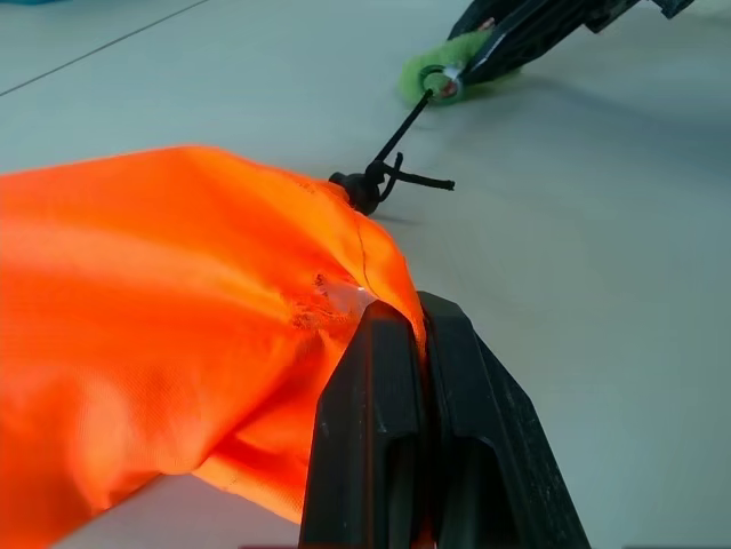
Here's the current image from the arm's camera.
Query: I'd like the distance from the camera to the point at (151, 440). Answer in a sentence.
Result: It's 0.107m away.
Query: From the camera's point of view, is the point at (438, 78) more than 0.28m away? (Y/N)
Result: N
Query: Can you tell how far the point at (419, 68) is from the camera? Tell me briefly.
Result: Roughly 0.224m from the viewpoint.
Query: Can you tell how much farther the camera is from the point at (283, 486) than from the point at (478, 368)? Tell me briefly.
Result: Estimated 0.034m.
Query: Report the depth value at the point at (273, 507). Answer in a sentence.
Result: The camera is 0.104m from the point at (273, 507).
Query: What is the depth value of the point at (440, 335)? Tell me briefly.
Result: Depth: 0.073m.
